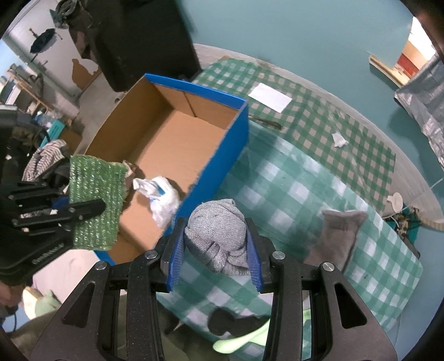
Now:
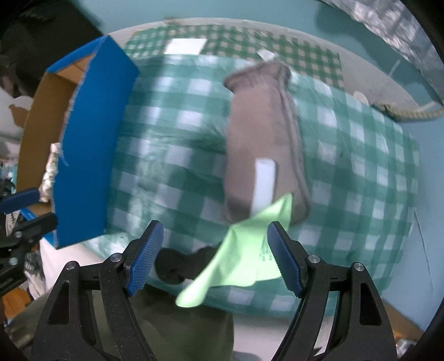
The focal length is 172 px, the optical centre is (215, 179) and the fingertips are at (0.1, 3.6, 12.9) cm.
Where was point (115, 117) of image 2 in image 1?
[217, 182]
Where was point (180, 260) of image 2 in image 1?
[229, 320]
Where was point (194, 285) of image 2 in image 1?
[234, 341]
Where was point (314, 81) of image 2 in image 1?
[375, 213]
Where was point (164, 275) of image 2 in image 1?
[215, 329]
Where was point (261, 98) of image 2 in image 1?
[344, 243]
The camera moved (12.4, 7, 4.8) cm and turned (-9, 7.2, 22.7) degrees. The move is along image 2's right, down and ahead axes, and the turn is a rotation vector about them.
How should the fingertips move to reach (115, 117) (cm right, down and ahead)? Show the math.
Same point in image 1: (217, 182)
Lens distortion: too large to triangulate
Estimated depth ≈ 22.9 cm
Right of the camera ≈ -15.9 cm
Down from the camera ≈ -10.0 cm
Offset = (right, down, depth) - fingertips = (-15.9, -10.0, 22.9) - (0.1, 3.6, 12.9) = (-16.0, -13.6, 10.0) cm
Between the fingers? no
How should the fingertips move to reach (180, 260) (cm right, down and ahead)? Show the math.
Same point in image 1: (229, 320)
Lens distortion: too large to triangulate
Estimated depth ≈ 19.4 cm
Right of the camera ≈ -4.3 cm
Down from the camera ≈ 10.0 cm
Offset = (right, down, depth) - fingertips = (-4.3, 10.0, 19.4) - (0.1, 3.6, 12.9) = (-4.4, 6.4, 6.5) cm
Between the fingers? no
